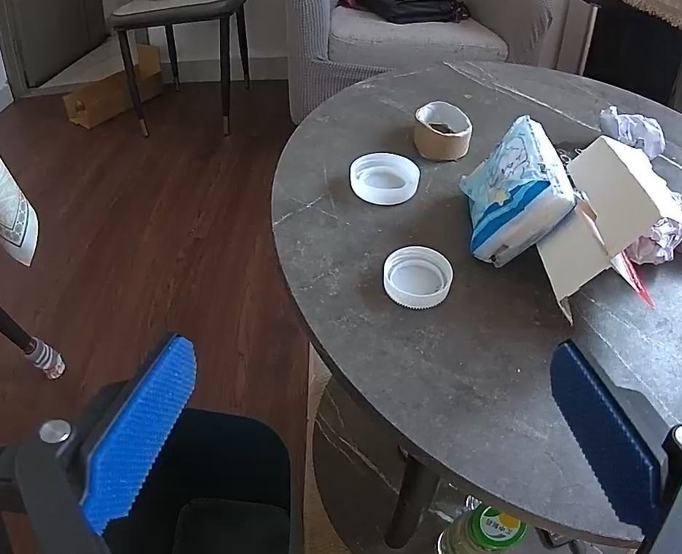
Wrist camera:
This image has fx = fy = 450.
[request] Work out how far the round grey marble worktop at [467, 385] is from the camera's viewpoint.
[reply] Maybe 16.9 cm.
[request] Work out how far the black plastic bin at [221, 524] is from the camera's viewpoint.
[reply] Maybe 56.1 cm.
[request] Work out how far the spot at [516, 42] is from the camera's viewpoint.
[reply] Maybe 99.6 cm.
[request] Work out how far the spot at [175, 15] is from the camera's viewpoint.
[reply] Maybe 106.5 cm.
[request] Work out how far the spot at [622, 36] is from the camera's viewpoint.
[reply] Maybe 120.0 cm.
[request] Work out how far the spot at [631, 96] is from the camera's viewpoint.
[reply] Maybe 40.2 cm.
